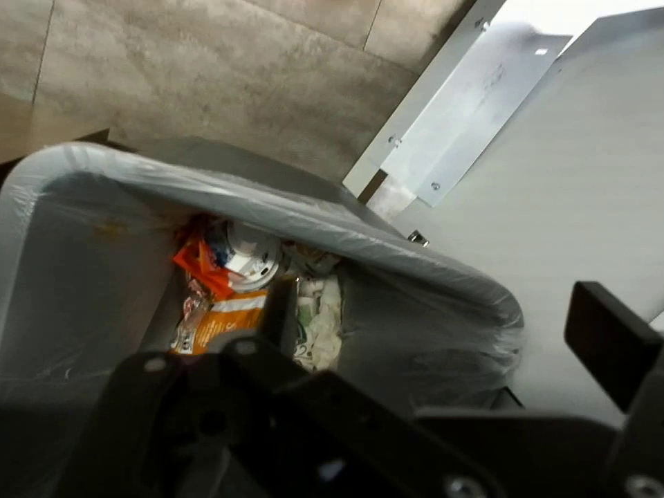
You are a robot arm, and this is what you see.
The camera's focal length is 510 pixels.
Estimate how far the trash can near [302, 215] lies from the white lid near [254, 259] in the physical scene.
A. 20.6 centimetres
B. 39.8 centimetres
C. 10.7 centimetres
A
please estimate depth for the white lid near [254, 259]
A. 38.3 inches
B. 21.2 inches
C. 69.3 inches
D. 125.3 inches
B
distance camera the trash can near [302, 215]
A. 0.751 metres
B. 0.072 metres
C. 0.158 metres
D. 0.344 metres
D
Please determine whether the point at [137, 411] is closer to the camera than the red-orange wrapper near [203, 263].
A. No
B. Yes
B
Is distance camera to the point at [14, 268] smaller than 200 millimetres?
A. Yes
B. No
B
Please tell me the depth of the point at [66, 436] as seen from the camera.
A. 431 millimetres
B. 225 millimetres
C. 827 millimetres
A
